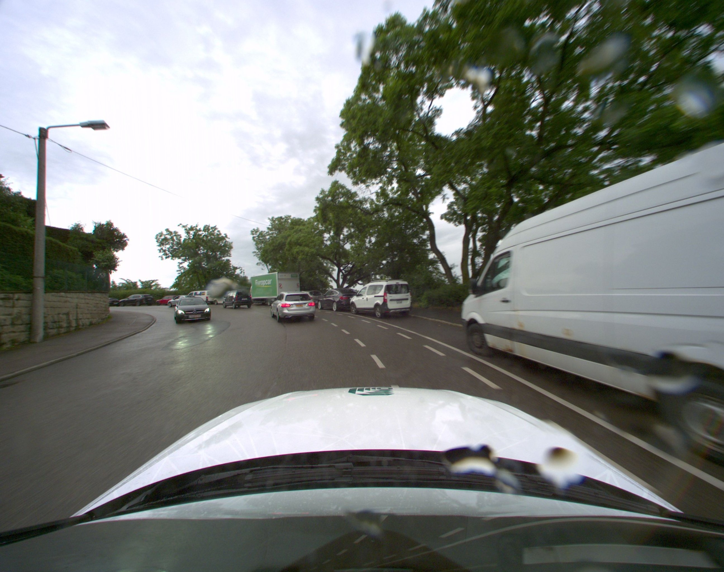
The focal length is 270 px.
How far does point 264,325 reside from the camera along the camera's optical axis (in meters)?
12.7

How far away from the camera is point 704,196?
225 centimetres

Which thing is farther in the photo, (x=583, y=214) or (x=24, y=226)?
(x=24, y=226)

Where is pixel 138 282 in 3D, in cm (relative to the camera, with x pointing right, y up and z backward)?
(-4281, 38, -5068)

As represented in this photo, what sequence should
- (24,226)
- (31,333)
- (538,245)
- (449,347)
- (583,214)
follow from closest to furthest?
(583,214) < (538,245) < (449,347) < (31,333) < (24,226)

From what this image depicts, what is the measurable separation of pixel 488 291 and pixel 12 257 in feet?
52.4

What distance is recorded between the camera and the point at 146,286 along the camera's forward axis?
5095cm

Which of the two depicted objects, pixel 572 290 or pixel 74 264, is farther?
pixel 74 264

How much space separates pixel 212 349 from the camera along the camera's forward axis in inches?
306

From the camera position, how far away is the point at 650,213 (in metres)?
2.64

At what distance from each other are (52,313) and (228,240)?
32.7 metres

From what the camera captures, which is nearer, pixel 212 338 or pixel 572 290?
pixel 572 290

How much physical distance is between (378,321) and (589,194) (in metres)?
9.50

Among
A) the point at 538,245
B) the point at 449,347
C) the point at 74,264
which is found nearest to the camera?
the point at 538,245

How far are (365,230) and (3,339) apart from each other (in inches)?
785

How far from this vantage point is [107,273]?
53.3ft

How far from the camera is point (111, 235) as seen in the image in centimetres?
1679

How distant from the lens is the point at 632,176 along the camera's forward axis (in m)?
2.82

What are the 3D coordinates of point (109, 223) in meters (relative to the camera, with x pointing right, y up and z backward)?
(-16.28, 3.84, -17.15)

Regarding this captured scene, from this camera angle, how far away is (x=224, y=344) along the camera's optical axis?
859 centimetres

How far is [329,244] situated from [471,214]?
20975 mm

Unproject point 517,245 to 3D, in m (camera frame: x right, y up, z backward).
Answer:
(2.51, 0.65, -4.51)

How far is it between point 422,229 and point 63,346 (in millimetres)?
19378
